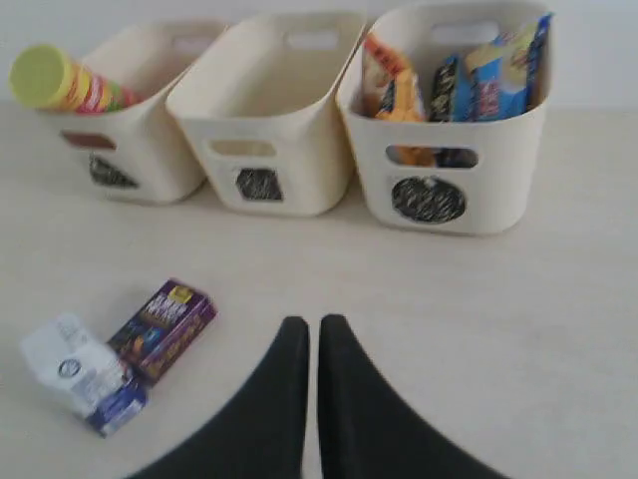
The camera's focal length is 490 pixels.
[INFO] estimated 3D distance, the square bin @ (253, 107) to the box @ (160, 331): 34 centimeters.
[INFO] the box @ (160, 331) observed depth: 43 centimeters.
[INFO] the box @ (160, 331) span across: 6 centimeters.
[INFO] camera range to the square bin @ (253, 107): 66 centimeters.
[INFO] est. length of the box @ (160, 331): 8 centimeters.
